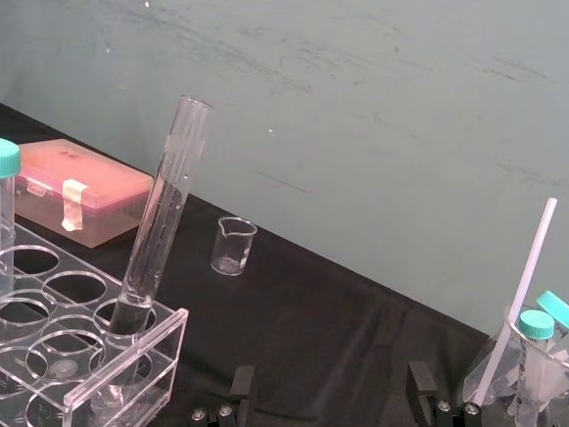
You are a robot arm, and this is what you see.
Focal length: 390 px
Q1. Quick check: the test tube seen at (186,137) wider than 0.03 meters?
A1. No

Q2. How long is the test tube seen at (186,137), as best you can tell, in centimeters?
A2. 13.0 centimeters

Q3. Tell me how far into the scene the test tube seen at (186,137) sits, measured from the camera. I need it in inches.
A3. 7.4 inches

